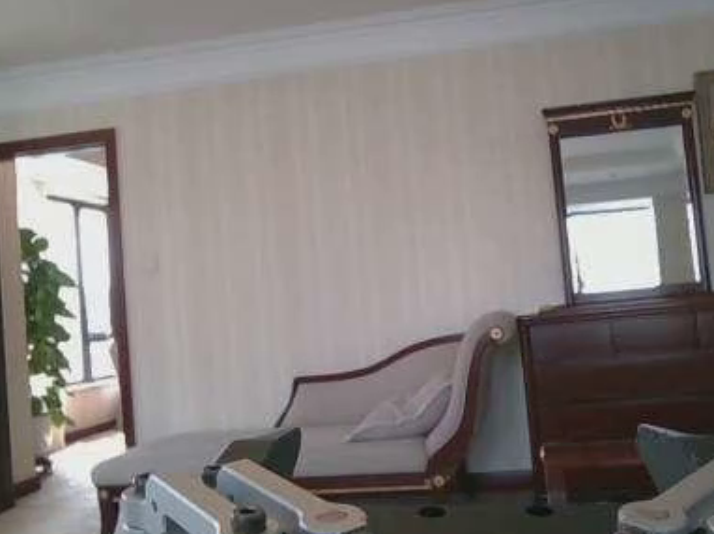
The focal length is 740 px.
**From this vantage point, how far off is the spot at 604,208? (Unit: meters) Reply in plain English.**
The camera sees the spot at 604,208 at a depth of 3.526 meters.

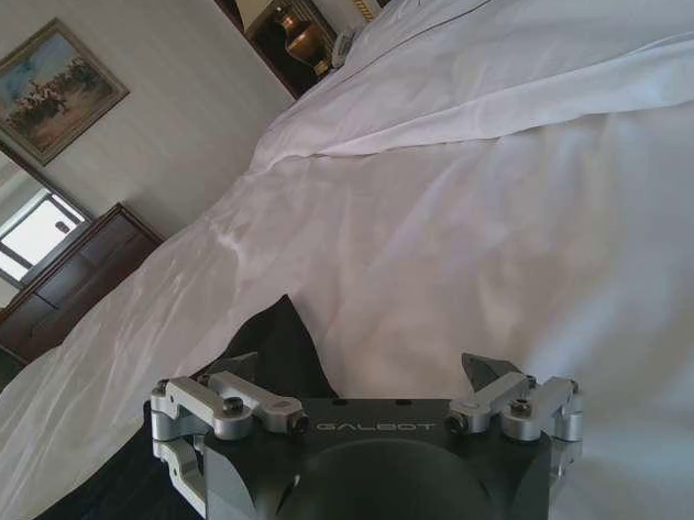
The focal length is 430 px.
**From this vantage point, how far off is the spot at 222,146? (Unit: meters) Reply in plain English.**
The camera sees the spot at 222,146 at a depth of 3.421 meters.

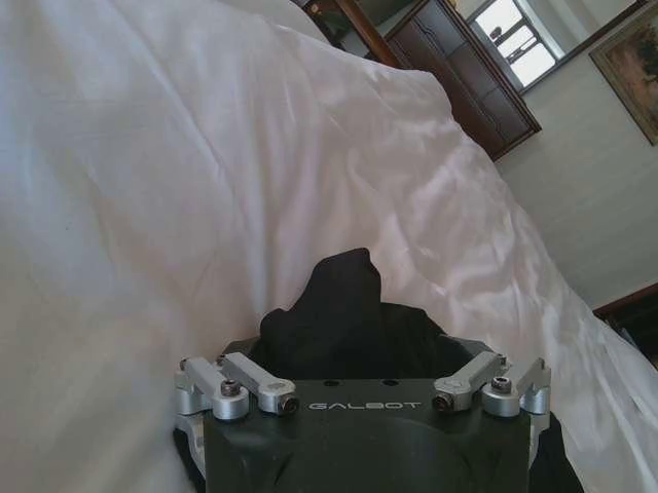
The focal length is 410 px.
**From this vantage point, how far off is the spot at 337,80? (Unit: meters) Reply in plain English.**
The camera sees the spot at 337,80 at a depth of 0.459 meters.

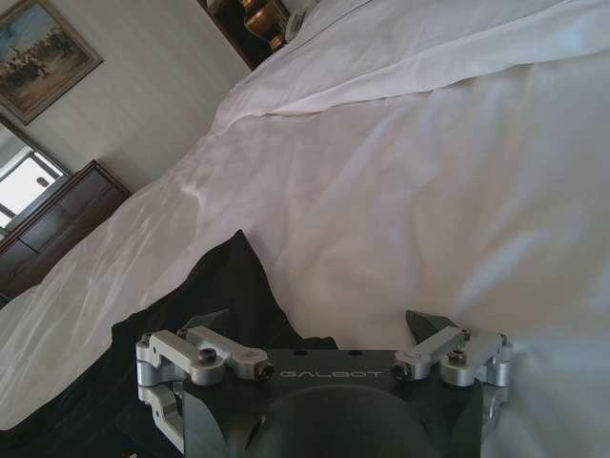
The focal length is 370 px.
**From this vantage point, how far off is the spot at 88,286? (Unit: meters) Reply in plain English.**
The camera sees the spot at 88,286 at a depth of 0.741 meters.

